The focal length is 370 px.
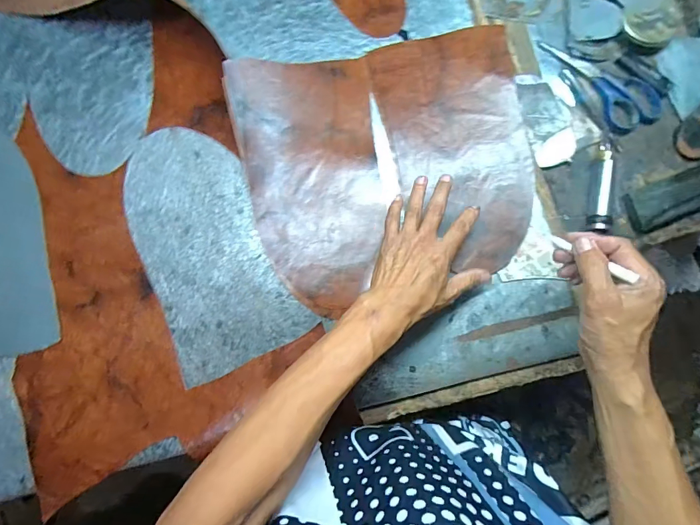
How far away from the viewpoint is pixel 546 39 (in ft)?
1.672

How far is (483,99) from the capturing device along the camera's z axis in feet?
1.558

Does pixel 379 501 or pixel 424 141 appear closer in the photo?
pixel 379 501

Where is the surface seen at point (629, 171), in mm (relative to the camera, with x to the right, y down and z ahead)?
(365, -118, 489)

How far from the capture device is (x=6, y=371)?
452mm

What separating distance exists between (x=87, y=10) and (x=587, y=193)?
27.37 inches

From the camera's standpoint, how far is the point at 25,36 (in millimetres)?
490

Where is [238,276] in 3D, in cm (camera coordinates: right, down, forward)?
(-13.7, 1.7, 46.0)

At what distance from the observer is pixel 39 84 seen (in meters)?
0.486

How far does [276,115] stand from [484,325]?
359mm

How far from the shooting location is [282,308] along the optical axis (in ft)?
1.486

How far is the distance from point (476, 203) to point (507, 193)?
0.040 m

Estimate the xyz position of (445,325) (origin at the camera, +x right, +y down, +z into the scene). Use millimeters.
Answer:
(113, 75, 443)

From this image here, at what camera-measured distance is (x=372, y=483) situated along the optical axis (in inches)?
12.25

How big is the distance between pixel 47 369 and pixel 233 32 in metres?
0.476

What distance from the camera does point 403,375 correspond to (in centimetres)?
43.6

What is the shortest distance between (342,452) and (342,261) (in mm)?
208

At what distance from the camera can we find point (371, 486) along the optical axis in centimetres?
30.8

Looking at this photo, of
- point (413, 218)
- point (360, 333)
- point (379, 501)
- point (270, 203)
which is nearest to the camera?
point (379, 501)

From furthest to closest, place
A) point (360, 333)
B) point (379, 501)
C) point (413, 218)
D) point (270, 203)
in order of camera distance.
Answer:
point (270, 203) > point (413, 218) > point (360, 333) > point (379, 501)

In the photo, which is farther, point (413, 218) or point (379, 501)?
point (413, 218)

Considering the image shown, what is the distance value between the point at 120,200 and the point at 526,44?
578 mm

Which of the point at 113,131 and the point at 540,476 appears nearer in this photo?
the point at 540,476
